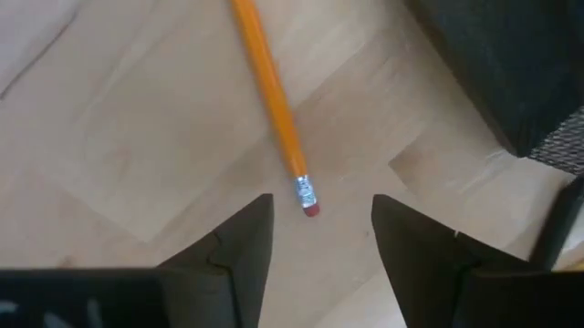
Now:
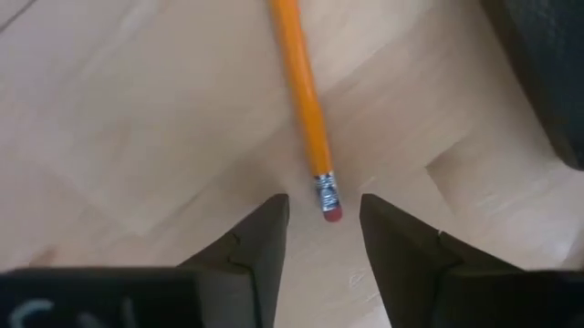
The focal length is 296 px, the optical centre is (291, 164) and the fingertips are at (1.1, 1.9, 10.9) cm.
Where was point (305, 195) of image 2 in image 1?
[286, 196]
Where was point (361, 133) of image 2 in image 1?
[330, 141]
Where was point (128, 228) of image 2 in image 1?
[136, 236]
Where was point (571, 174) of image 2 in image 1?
[514, 161]
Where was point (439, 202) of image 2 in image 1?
[403, 191]
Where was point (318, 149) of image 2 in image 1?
[293, 155]
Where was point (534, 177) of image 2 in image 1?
[483, 164]
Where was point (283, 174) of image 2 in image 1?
[267, 180]
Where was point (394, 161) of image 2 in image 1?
[361, 162]
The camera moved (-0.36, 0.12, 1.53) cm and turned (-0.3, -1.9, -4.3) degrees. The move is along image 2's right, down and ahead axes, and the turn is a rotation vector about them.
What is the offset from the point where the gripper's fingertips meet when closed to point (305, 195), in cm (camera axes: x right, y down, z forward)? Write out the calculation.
In image 1: (286, 196)
Lens distortion: small
Corrected for the turn = (286, 196) rotated by (0.3, 1.9, 4.3) degrees = (293, 194)
Disparity in x = 293 − 305 = -12 px
Pixels from centre = 293 − 291 = 2 px
Depth = (focal length × move right − pixels from centre × move ahead) ÷ disparity = (296 × (-0.36) − 2 × 1.53) ÷ (-12) = (-106.56 − 3.06) ÷ (-12) = -109.62 ÷ (-12) = 9.1 cm
Right of the camera = (x − centre x) × depth ÷ focal length = (305 − 291) × 9.1 ÷ 296 = 0.4 cm
Down from the camera = (y − centre y) × depth ÷ focal length = (195 − 164) × 9.1 ÷ 296 = 1.0 cm
Offset = (right, down, depth) − fingertips = (0.4, 1.0, 9.1) − (1.1, 1.9, 10.9) = (-0.7, -0.9, -1.8) cm
Between the fingers? maybe
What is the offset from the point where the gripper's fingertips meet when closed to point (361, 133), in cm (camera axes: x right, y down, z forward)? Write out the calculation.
In image 1: (330, 141)
Lens distortion: small
Corrected for the turn = (330, 141) rotated by (0.3, 1.9, 4.3) degrees = (342, 143)
Disparity in x = 342 − 361 = -19 px
Pixels from centre = 342 − 291 = 51 px
Depth = (focal length × move right − pixels from centre × move ahead) ÷ disparity = (296 × (-0.36) − 51 × 1.53) ÷ (-19) = (-106.56 − 78.03) ÷ (-19) = -184.59 ÷ (-19) = 9.7 cm
Right of the camera = (x − centre x) × depth ÷ focal length = (361 − 291) × 9.7 ÷ 296 = 2.3 cm
Down from the camera = (y − centre y) × depth ÷ focal length = (133 − 164) × 9.7 ÷ 296 = -1.0 cm
Offset = (right, down, depth) − fingertips = (2.3, -1.0, 9.7) − (1.1, 1.9, 10.9) = (1.2, -2.9, -1.2) cm
Between the fingers? no
